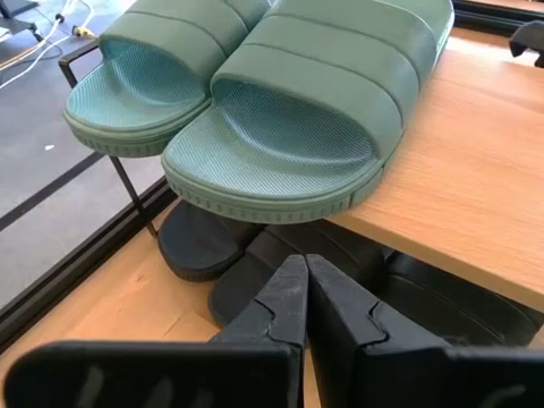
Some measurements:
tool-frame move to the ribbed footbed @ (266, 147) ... left 1.3 centimeters, up 2.0 centimeters, forward 9.1 centimeters
